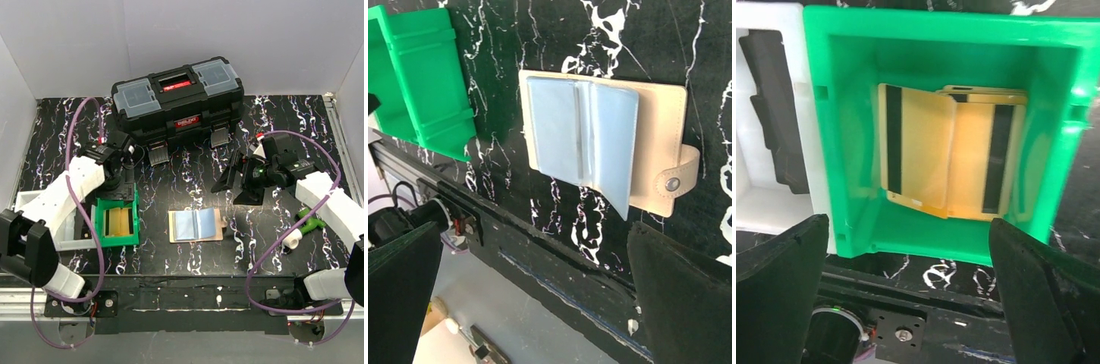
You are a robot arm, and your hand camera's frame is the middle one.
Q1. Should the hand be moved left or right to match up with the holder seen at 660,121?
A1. Right.

